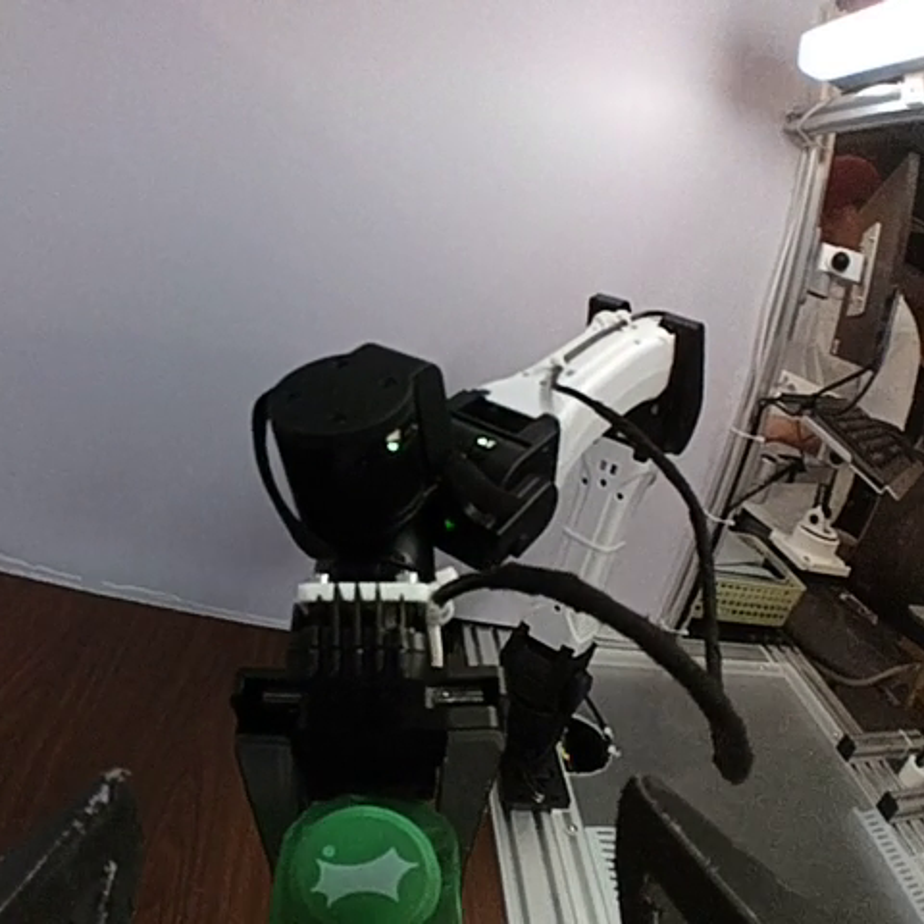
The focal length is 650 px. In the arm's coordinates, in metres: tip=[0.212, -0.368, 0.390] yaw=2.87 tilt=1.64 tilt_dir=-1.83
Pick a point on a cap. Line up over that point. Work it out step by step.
Cap: pixel (364, 865)
Going straight down, the gripper lands at: (354, 914)
Offset right in the image ≈ 0.001 m
Offset up in the image ≈ 0.009 m
Image right, in the arm's axes = (cos(yaw), sin(yaw)) = (cos(2.87), sin(2.87)) = (-0.963, 0.268)
Image up, in the arm's axes = (-sin(yaw), cos(yaw)) = (-0.268, -0.963)
Move = offset right × image right + offset up × image up = 0.001 × (-0.963, 0.268) + 0.009 × (-0.268, -0.963) = (-0.003, -0.008) m
Target = tip + move = (0.212, -0.368) + (-0.003, -0.008) = (0.209, -0.376) m
Length of the move = √((-0.003)² + (-0.008)²) = 0.009 m
Lined up to begin with (within 0.02 m)? 0.009 < 0.02, so yes
